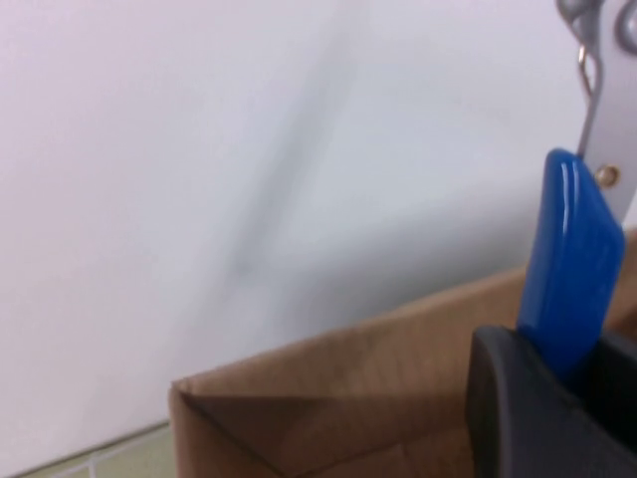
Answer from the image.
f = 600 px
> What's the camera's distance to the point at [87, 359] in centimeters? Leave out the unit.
30.6
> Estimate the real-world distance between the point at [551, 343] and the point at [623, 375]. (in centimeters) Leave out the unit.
1.4
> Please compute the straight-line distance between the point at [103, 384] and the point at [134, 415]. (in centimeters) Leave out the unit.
3.6
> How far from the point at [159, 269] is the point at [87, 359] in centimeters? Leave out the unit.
6.3
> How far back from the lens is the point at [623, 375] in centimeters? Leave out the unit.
9.6
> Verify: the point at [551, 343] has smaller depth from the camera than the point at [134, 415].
Yes.
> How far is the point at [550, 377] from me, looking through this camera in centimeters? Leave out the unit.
9.0
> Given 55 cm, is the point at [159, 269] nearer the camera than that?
Yes.
